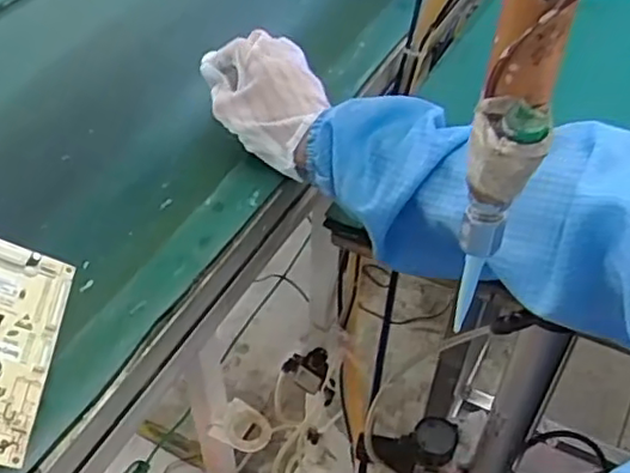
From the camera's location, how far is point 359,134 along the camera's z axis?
0.499m

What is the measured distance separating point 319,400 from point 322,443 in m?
0.201

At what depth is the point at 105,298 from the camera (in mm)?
472

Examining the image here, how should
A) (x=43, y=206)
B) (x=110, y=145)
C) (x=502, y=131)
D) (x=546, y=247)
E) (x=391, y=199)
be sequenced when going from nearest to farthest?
(x=502, y=131)
(x=546, y=247)
(x=391, y=199)
(x=43, y=206)
(x=110, y=145)

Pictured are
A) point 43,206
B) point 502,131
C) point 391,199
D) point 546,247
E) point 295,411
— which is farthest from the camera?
point 295,411

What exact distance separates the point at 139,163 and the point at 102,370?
0.717 feet

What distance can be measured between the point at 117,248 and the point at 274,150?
144 millimetres

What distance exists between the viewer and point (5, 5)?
752 millimetres

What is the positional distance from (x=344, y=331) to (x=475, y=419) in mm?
179

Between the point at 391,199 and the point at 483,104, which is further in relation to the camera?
the point at 391,199

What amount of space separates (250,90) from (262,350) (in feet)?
2.865

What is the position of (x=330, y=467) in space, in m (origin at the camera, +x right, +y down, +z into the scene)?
(0.026, 0.382, 1.103)

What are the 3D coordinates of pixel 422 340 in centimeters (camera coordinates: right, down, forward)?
(21.9, 21.4, 139.3)

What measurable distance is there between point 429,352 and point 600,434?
34.7cm

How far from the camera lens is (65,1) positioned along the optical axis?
779 mm

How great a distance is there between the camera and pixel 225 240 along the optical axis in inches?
19.75

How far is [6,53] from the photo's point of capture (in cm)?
69.3

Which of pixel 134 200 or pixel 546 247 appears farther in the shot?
pixel 134 200

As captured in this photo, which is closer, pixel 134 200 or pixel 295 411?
pixel 134 200

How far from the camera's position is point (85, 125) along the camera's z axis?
63.1 centimetres

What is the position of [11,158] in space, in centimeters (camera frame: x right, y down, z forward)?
(-26.3, -6.7, 57.3)

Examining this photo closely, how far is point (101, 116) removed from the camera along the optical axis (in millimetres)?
647

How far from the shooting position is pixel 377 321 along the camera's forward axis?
140.1 centimetres
